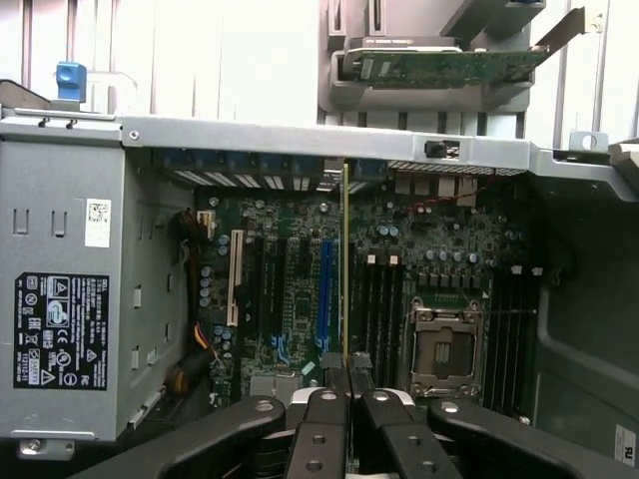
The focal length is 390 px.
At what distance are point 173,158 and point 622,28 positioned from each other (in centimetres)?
45.5

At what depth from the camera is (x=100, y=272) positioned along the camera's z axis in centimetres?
21.3

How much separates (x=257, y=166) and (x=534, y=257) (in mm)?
281

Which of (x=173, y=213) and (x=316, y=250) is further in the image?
(x=316, y=250)

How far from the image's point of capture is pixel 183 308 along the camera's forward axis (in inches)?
13.38

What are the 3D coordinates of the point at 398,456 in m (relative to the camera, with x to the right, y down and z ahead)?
(0.016, 0.043, 0.078)

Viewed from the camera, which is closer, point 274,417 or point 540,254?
point 274,417

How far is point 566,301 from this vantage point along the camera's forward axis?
0.34 m

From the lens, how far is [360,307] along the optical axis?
1.199ft

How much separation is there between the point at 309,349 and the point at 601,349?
0.780 feet

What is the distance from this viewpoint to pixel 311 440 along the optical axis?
8.4 centimetres

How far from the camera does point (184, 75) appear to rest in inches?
14.54

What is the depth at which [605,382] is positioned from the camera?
0.29 m

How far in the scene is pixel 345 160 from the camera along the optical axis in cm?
25.2

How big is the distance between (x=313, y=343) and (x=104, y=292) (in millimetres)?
200

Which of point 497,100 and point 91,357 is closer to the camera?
point 91,357

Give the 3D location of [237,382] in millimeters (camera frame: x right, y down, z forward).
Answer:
(-75, 128, 363)

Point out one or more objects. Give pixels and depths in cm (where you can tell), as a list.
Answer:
- processor socket [446,344]: 36.9 cm
- ram [345,259]
